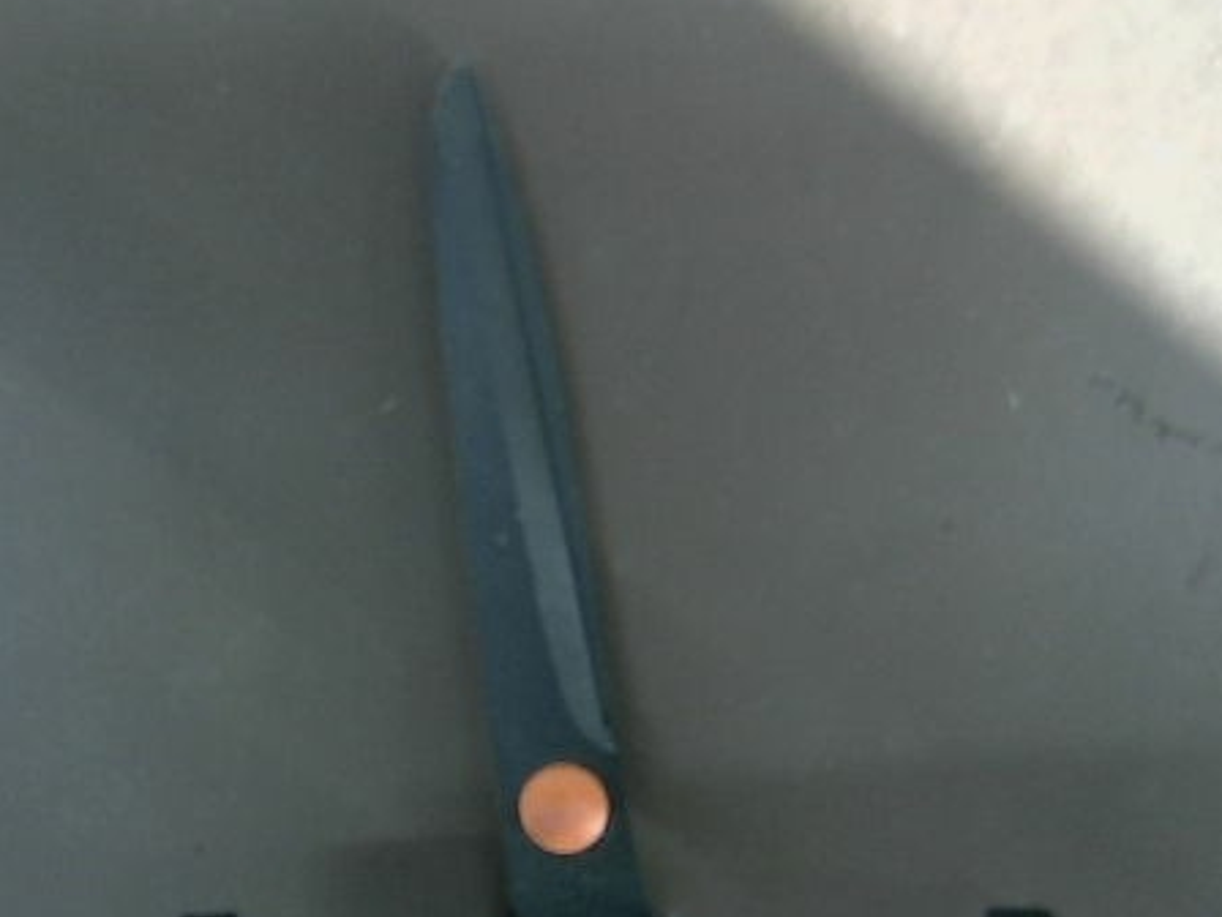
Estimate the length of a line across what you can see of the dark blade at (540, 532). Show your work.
True size ≈ 1.2 cm
Opposite edges: (468, 544), (581, 526)
Size in the image = sqrt((581 - 468)^2 + (544 - 526)^2) = 114 px
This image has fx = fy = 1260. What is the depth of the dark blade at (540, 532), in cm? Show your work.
Distance = focal length * true size / size in the image = 1260 * 1.2 / 114 = 13.3 cm
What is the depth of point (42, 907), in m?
0.142
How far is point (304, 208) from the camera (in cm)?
13.1
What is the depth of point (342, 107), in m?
0.130
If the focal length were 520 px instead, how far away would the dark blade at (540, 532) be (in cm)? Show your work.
Distance = focal length * true size / size in the image = 520 * 1.2 / 114 = 5.5 cm
